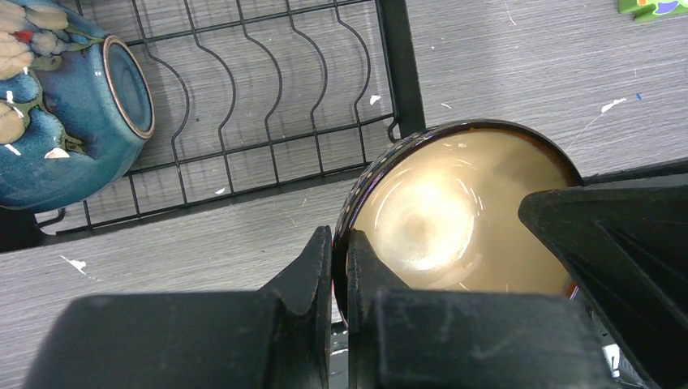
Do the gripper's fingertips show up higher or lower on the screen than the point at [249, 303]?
higher

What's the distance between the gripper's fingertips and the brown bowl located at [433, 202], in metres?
0.048 m

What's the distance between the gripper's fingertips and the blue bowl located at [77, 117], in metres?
0.142 m

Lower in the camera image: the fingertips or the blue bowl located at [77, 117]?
the fingertips

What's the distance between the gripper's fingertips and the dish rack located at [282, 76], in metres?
0.185 m

